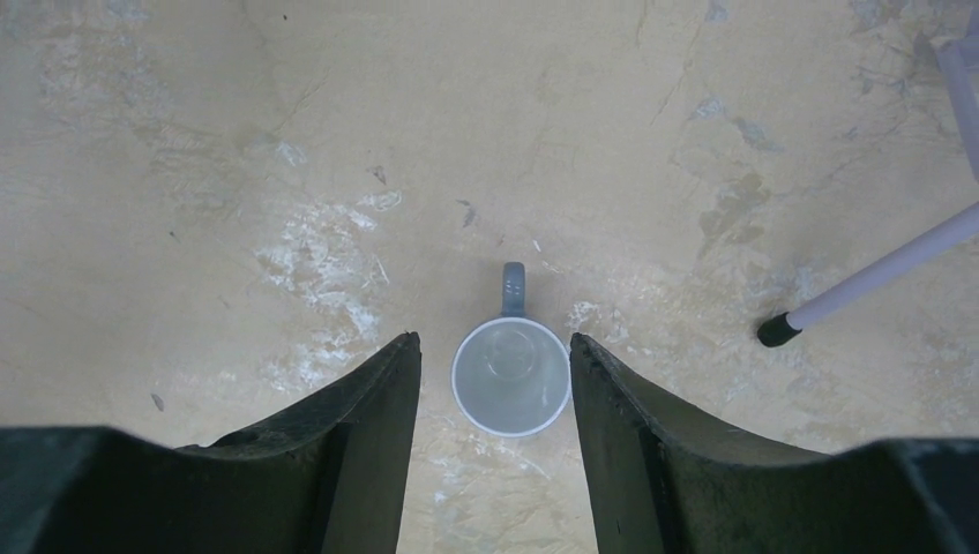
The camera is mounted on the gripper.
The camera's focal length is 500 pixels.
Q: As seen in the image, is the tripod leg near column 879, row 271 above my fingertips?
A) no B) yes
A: B
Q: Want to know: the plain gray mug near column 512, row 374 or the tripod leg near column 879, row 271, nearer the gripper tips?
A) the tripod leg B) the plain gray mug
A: B
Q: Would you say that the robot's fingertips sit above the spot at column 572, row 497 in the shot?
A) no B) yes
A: B
